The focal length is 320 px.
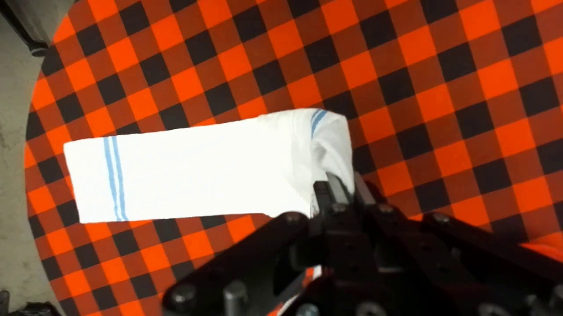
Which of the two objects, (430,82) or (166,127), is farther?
(166,127)

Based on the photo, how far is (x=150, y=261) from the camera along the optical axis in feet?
1.788

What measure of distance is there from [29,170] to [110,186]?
0.535 ft

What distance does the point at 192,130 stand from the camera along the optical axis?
48.5cm

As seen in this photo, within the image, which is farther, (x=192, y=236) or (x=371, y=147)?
(x=192, y=236)

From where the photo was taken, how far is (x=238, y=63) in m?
0.472

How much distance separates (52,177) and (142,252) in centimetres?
20.2

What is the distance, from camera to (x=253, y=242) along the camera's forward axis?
0.107m

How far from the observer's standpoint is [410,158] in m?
0.454

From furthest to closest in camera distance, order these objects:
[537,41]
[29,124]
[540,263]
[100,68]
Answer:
[29,124]
[100,68]
[537,41]
[540,263]

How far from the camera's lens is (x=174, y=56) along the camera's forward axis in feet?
1.593

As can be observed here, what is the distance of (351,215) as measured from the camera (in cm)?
12.5

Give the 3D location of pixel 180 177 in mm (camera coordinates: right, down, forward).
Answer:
(-154, 31, 494)

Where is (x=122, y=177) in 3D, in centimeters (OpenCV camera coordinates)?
(-25.2, 3.0, 51.5)

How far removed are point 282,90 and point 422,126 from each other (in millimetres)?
202

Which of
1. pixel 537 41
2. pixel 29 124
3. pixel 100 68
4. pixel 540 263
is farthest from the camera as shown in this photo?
pixel 29 124

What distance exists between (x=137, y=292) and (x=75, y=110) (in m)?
0.323

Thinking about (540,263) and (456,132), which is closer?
(540,263)

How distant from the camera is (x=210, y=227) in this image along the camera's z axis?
0.518 m

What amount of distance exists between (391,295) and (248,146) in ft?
1.309

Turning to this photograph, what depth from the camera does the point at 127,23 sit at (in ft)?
1.605

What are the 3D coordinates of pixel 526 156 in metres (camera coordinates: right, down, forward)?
(0.327, -0.003, 0.430)

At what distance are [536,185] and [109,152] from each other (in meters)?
0.624
